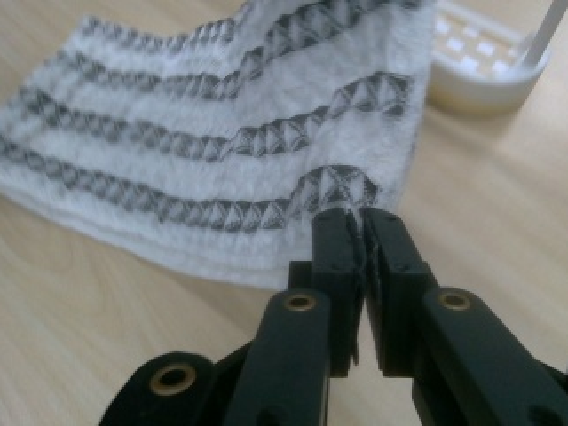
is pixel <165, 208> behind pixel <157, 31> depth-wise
No.
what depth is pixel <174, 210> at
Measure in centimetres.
Approx. 19.8 centimeters.
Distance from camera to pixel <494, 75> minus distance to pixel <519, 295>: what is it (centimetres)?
Approx. 4.8 centimeters.
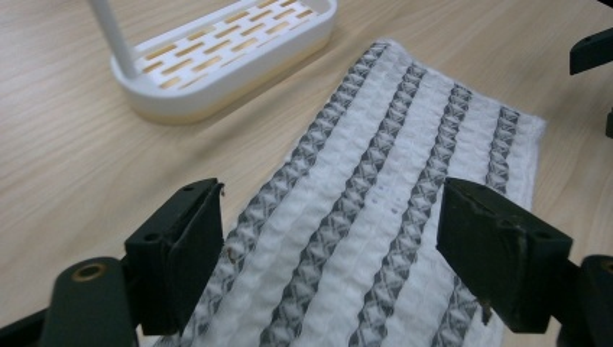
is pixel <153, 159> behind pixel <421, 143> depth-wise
No.
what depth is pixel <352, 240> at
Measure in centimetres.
Approx. 16.4 centimeters.
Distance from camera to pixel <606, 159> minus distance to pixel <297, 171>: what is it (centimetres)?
Approx. 4.1 centimeters.
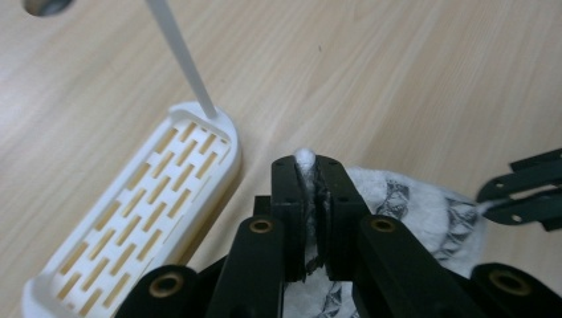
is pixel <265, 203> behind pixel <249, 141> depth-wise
No.
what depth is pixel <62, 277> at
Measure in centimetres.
Approx. 17.7 centimeters.
